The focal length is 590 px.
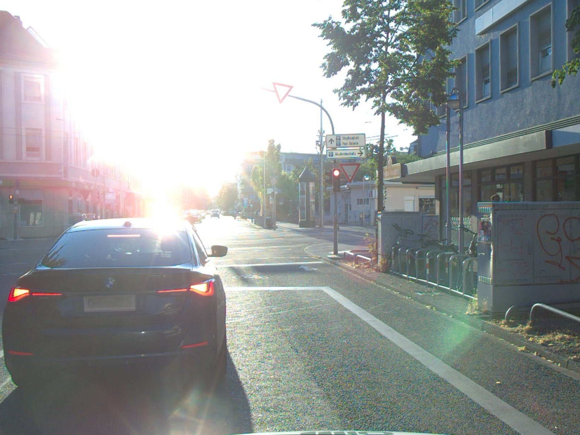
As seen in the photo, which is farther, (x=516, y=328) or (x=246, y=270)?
(x=246, y=270)

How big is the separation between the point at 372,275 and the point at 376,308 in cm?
439

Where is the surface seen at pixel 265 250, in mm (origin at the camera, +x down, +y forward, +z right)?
(1318, 24602, -1031)

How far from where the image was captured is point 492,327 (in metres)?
7.89

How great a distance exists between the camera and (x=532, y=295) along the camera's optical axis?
8778 mm

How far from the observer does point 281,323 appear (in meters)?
8.30

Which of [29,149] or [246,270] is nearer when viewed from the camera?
[246,270]

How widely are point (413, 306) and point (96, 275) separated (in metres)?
6.62

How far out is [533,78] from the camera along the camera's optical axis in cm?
1650

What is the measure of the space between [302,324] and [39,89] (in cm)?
3814

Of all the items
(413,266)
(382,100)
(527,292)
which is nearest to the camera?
(527,292)

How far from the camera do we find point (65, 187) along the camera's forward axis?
4179 cm

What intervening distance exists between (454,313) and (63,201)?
122 feet

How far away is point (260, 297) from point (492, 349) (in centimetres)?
520

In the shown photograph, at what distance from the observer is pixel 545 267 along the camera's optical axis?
28.9 ft

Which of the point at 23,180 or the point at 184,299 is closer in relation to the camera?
the point at 184,299

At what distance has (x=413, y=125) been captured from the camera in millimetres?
18310

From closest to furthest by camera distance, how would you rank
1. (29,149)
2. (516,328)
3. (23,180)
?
(516,328) < (23,180) < (29,149)

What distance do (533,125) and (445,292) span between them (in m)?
7.94

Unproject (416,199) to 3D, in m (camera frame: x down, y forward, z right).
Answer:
(-1.74, 58.51, 12.75)

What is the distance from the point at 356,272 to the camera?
15624mm

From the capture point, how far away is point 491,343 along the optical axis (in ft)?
23.3

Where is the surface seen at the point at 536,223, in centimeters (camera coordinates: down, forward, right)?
(9, 878, 376)
